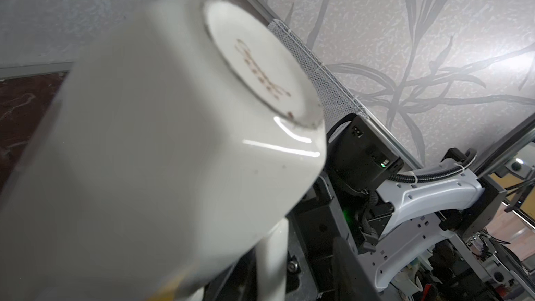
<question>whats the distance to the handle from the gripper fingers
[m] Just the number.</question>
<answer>0.019</answer>
